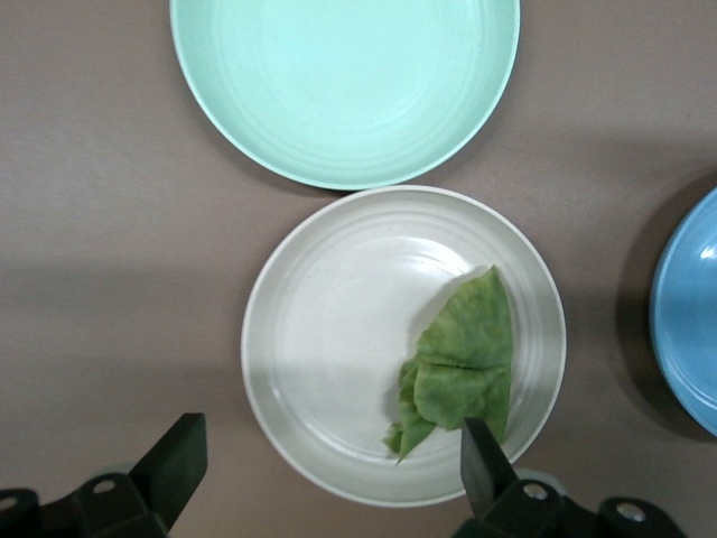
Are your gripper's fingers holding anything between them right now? No, there is nothing gripped between my fingers.
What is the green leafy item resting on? The green leafy item is resting on the white plate.
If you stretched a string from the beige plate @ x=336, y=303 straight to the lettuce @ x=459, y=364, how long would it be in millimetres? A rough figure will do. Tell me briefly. ~86 millimeters
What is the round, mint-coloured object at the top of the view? It is a mint-green plate.
